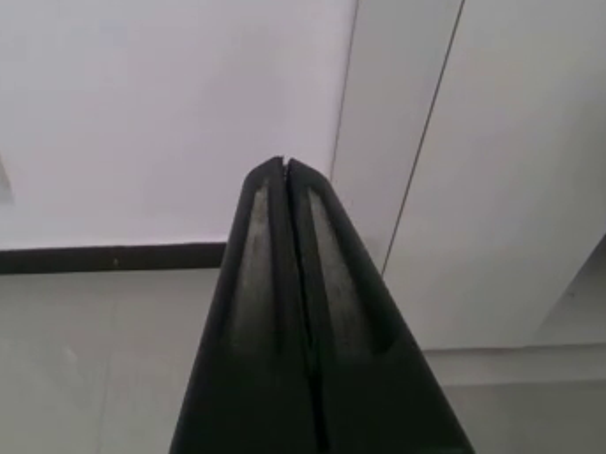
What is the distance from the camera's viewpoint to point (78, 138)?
2.537 ft

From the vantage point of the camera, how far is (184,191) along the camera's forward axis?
87.7 centimetres

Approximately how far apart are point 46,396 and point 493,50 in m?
0.77

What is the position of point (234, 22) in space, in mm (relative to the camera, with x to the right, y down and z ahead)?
(-85, -246, 681)

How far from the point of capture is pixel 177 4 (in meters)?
0.65

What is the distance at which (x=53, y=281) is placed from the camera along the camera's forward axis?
96.5 centimetres

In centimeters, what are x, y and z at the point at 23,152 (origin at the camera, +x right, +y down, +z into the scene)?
(-39.6, -10.5, 77.8)

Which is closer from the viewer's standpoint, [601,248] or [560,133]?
[560,133]

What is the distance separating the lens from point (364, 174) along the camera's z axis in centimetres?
69.0

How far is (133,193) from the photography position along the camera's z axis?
86.5cm

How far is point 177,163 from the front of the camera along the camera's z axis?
83.1 centimetres

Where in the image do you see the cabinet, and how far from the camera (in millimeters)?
(506, 126), 506 millimeters

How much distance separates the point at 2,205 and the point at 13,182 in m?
0.06

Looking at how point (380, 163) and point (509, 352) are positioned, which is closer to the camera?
point (380, 163)

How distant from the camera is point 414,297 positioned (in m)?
0.69

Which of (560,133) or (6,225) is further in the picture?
(6,225)

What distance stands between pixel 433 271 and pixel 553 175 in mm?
162

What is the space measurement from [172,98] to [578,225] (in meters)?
0.50
